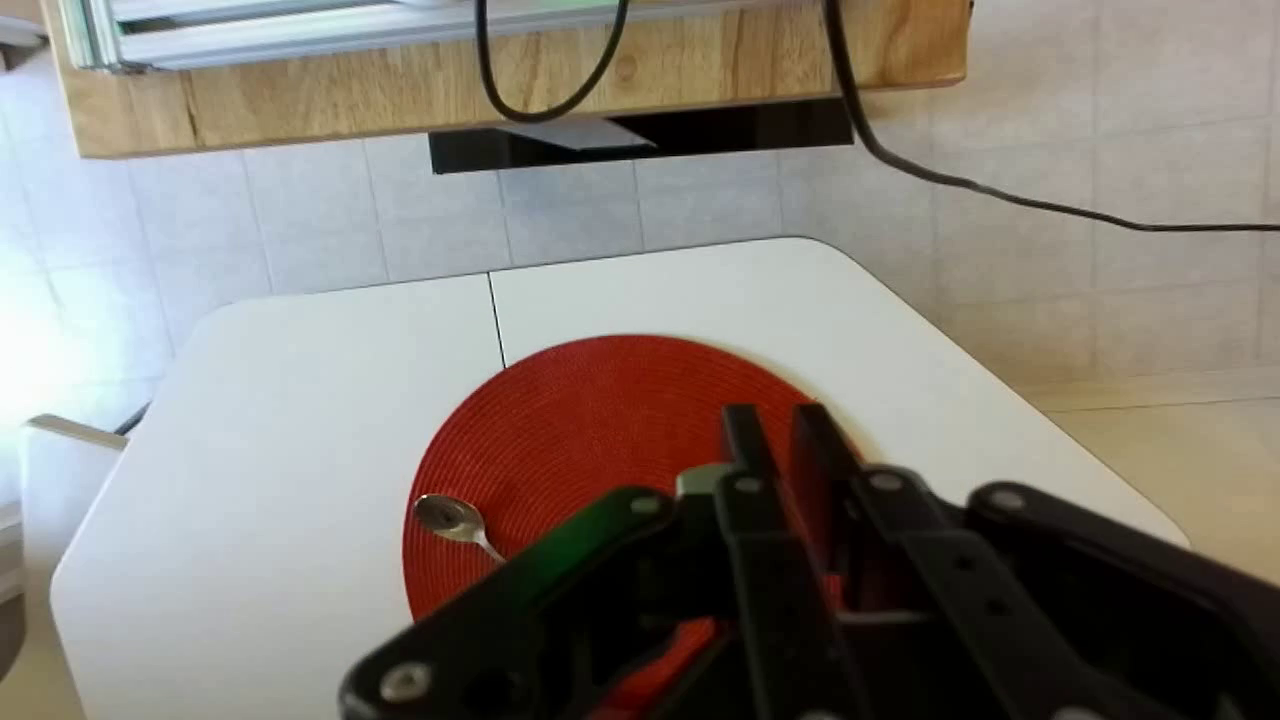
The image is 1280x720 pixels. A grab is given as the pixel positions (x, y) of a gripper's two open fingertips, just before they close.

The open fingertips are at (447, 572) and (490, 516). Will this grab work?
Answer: No

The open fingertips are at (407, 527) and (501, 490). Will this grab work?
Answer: Yes

